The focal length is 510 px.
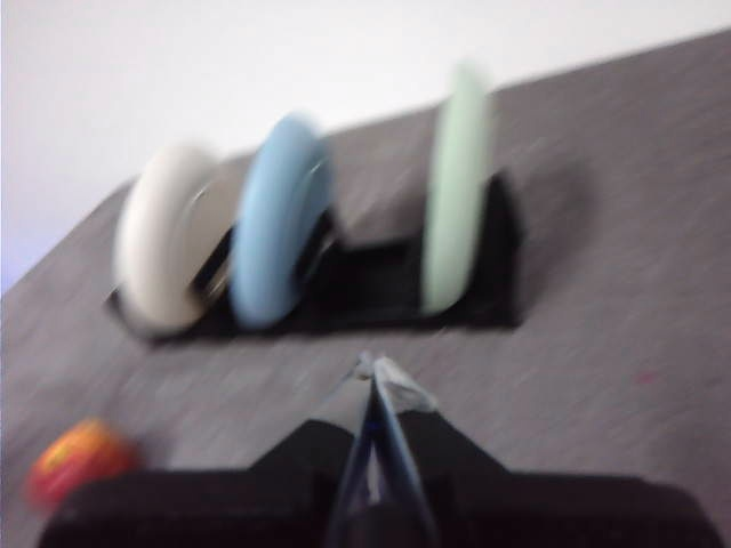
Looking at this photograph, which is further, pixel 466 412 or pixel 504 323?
pixel 504 323

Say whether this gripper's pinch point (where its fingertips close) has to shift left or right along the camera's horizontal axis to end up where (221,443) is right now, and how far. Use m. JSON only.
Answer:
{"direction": "left", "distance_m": 0.127}

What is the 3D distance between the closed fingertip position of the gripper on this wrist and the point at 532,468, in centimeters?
23.2

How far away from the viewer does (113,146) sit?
99.6 cm

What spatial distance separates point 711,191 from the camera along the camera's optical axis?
0.438 m

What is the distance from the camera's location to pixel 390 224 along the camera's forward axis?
0.586 m

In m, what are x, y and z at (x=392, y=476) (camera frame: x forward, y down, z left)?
(0.098, 0.039, -0.003)

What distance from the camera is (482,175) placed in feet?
1.087

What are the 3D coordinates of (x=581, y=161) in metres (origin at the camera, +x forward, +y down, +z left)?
(0.536, -0.115, -0.214)

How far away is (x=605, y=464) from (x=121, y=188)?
3.339 ft

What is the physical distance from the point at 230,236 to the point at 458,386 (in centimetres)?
29.0

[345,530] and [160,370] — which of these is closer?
[345,530]

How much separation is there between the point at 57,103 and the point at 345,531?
3.657ft

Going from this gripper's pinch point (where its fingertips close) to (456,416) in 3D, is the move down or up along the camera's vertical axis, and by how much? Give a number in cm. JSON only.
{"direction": "down", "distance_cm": 7.7}

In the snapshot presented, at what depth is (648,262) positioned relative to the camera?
0.407 meters

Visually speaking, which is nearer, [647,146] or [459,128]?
[459,128]

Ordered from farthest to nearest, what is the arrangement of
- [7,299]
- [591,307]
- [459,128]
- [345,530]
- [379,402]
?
[7,299] → [591,307] → [459,128] → [379,402] → [345,530]

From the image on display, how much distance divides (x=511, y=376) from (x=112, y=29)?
841 mm

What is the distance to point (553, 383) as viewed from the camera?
359mm

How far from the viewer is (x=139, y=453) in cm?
45.6

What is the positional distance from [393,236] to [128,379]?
1.046 ft

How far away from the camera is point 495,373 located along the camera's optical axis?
38.2 cm

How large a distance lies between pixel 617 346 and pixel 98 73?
931 millimetres

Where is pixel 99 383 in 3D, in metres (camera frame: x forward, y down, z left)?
(0.561, 0.120, 0.298)

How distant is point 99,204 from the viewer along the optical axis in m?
1.017

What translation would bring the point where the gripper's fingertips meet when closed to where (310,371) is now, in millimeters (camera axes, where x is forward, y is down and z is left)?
(321, 62, 57)

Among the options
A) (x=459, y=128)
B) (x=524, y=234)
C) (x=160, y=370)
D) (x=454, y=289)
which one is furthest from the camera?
(x=160, y=370)
